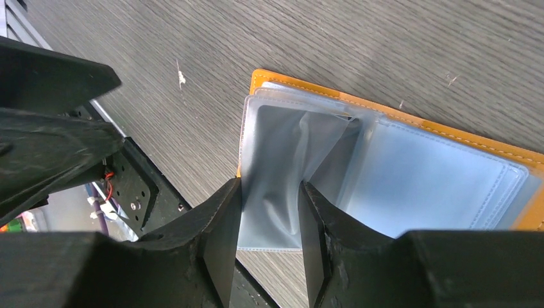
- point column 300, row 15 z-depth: 0.152 m
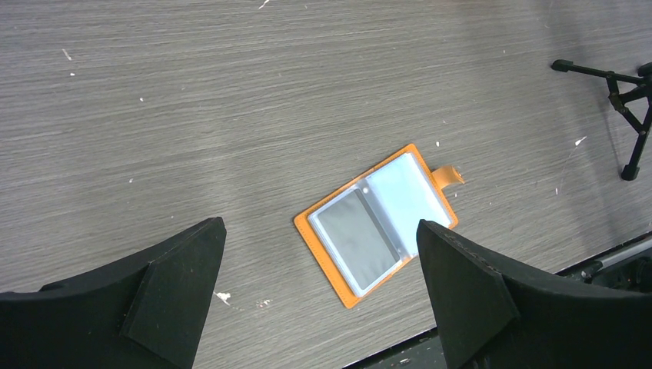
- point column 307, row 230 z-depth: 0.317 m
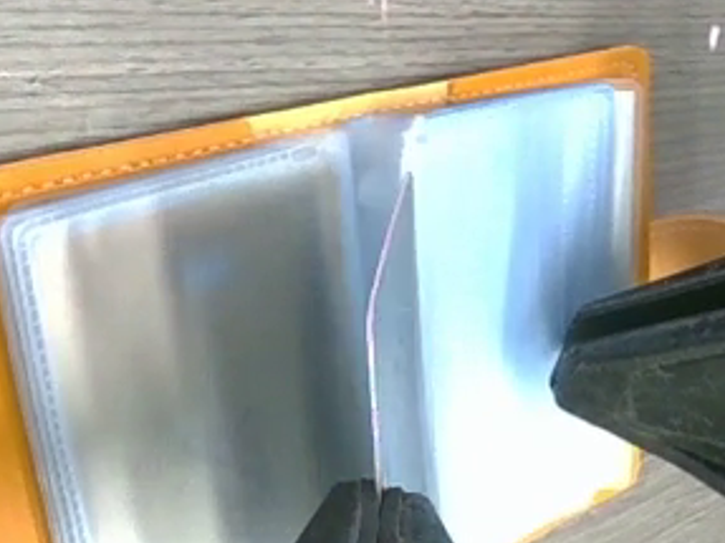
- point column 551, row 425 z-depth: 0.230 m
